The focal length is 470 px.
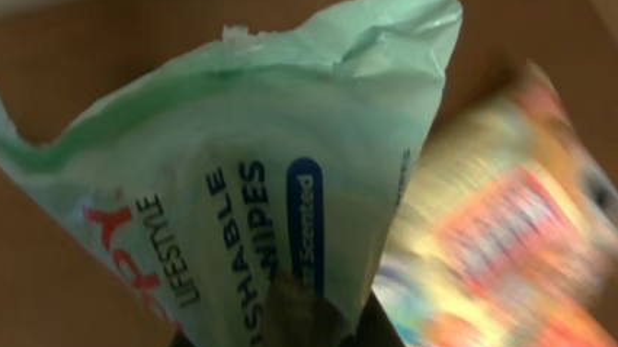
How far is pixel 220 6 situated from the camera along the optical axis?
0.299m

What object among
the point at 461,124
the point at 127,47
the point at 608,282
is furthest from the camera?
the point at 608,282

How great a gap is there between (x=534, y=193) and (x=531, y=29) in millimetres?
171

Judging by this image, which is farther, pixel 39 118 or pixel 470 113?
pixel 470 113

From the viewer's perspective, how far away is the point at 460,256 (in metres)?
0.278

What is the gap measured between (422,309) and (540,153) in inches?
4.77

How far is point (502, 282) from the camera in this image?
286 millimetres

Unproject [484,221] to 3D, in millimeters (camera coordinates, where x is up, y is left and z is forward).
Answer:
(-27, -101, 285)

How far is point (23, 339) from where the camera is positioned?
0.224m

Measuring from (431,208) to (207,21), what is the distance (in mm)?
180

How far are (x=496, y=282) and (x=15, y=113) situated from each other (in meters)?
0.286

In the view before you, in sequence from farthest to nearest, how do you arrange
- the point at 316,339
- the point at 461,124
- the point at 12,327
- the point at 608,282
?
the point at 608,282 → the point at 461,124 → the point at 12,327 → the point at 316,339

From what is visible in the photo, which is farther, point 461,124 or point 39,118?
point 461,124

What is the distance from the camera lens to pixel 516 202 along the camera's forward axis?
0.291m

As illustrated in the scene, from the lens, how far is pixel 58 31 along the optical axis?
0.258 meters

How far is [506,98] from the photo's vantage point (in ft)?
1.072

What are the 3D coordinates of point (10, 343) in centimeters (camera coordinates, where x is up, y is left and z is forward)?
(-8.3, 14.5, 22.2)

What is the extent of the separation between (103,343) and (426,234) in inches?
7.15

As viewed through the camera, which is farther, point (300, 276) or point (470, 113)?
point (470, 113)

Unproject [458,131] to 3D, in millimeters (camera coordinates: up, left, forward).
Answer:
(28, -96, 315)

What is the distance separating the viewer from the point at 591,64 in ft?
1.341

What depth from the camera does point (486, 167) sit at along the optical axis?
0.289m

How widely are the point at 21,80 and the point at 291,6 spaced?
17.7cm
